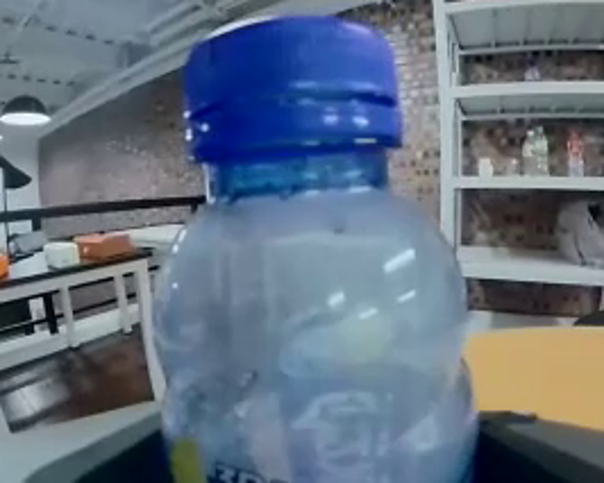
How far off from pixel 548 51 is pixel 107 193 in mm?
4922

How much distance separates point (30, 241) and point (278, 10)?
94.25 inches

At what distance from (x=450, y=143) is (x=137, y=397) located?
6.150 ft

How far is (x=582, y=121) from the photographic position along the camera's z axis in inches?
58.73

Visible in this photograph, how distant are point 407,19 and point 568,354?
2.276 meters

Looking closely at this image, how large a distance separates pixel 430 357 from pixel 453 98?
1589 millimetres

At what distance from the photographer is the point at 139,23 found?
110.98 inches

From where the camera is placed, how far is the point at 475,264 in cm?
146.6

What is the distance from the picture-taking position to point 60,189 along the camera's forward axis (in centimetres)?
536.8

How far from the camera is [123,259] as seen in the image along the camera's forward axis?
50.47 inches

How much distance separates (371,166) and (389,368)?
3.3cm

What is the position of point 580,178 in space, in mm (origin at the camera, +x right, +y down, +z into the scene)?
(1123, -260, 1133)

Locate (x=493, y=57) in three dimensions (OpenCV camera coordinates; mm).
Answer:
(1118, -1092, 1703)

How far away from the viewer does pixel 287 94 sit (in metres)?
0.051

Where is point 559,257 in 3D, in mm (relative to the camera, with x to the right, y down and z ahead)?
(1280, 81, 1449)

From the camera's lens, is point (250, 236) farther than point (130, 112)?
No

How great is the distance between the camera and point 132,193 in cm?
396.5

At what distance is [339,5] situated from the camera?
217.6cm

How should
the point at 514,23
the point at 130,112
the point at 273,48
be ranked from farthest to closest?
the point at 130,112 > the point at 514,23 > the point at 273,48

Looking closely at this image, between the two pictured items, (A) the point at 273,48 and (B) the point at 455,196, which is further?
(B) the point at 455,196

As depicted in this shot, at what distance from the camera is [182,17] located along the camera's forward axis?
2.623 meters

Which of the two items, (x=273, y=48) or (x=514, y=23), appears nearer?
(x=273, y=48)

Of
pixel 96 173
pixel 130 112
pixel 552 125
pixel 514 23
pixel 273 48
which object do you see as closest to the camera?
pixel 273 48
